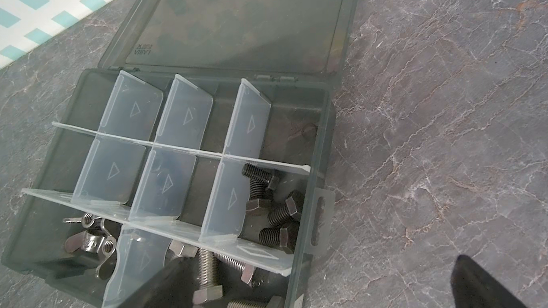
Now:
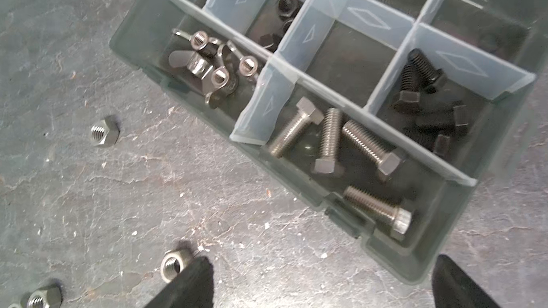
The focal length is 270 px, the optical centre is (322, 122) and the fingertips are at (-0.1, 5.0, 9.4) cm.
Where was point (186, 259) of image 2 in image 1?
out of view
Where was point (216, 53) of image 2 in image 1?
[101, 227]
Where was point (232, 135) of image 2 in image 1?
out of view
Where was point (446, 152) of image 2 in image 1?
[287, 242]
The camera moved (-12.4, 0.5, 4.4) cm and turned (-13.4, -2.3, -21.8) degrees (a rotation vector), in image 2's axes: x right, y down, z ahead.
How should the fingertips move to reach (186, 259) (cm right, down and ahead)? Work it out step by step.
In image 1: out of view, so can't triangulate
Depth: about 22.9 cm
Right of the camera: about -11.6 cm
Down from the camera: about 11.0 cm
From the fingertips = (right, down, depth) - fingertips = (-11.6, 11.0, 22.9) - (-0.1, 5.0, 9.4) = (-11.5, 6.0, 13.5) cm
Is that point where the fingertips would close? no
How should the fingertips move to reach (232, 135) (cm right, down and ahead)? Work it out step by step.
In image 1: out of view, so can't triangulate
Depth: about 18.2 cm
Right of the camera = (x - centre x) * depth / focal length = (232 - 322) * 18.2 / 270 = -6.1 cm
Down from the camera = (y - centre y) * depth / focal length = (135 - 122) * 18.2 / 270 = 0.9 cm
From the fingertips = (right, down, depth) - fingertips = (-6.1, 0.9, 18.2) - (-0.1, 5.0, 9.4) = (-6.0, -4.1, 8.8) cm
Is that point where the fingertips would close? no
